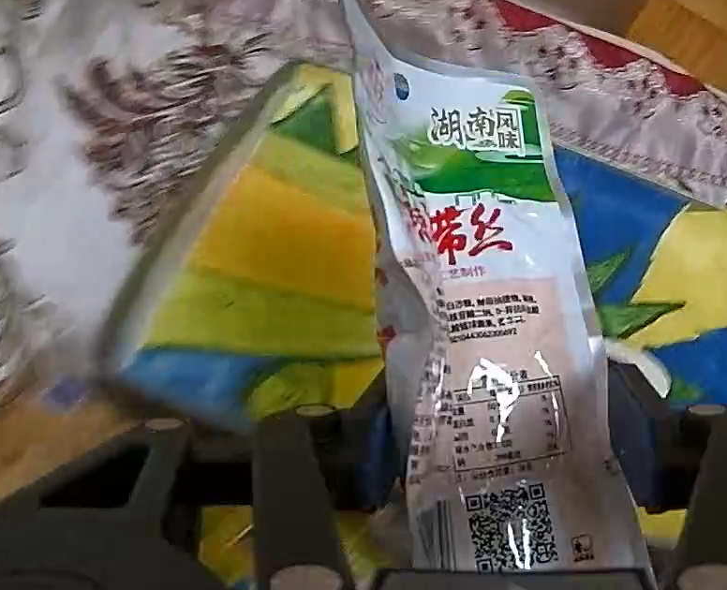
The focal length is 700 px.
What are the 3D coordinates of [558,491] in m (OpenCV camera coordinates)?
(0.040, 0.043, 0.141)

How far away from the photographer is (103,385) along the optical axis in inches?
10.18

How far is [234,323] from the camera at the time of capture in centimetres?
31.7

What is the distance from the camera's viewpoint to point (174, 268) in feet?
1.048

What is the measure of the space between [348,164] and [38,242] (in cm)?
18.5

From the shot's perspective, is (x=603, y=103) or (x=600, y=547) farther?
(x=603, y=103)

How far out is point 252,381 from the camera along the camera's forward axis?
0.301 metres

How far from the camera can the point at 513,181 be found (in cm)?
17.3

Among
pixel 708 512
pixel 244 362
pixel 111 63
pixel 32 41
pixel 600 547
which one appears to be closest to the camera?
pixel 708 512

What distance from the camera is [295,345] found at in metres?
0.317

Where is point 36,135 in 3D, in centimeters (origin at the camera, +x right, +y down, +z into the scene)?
(-17.3, -7.5, 32.5)

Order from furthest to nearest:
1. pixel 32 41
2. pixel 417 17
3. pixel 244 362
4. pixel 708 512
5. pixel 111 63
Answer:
pixel 417 17
pixel 111 63
pixel 32 41
pixel 244 362
pixel 708 512

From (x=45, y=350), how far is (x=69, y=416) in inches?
1.72

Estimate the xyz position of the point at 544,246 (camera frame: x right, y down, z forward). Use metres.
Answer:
(0.044, -0.012, 0.166)

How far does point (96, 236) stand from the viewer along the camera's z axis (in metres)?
0.322

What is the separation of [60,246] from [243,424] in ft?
0.398

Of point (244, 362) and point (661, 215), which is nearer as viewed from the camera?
point (244, 362)

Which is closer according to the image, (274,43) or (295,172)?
(295,172)

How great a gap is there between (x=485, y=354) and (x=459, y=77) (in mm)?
78

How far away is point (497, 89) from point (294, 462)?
0.129 metres

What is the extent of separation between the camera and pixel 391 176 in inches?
6.35

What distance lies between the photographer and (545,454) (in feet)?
0.472

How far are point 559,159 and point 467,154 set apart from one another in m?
0.263
